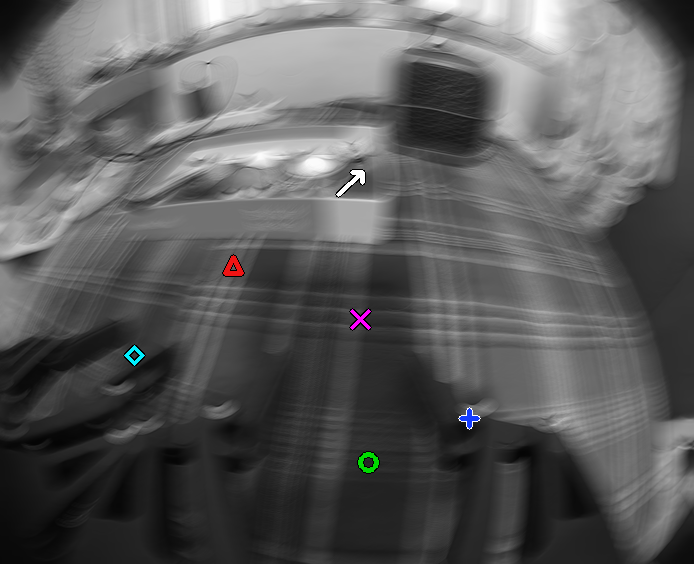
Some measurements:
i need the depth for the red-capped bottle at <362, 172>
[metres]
0.181 meters.
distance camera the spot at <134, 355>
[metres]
0.123 meters.
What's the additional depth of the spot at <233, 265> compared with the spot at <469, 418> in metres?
0.095 meters.
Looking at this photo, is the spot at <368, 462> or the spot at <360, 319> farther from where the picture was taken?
The spot at <360, 319>.
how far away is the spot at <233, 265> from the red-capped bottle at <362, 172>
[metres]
0.113 meters.
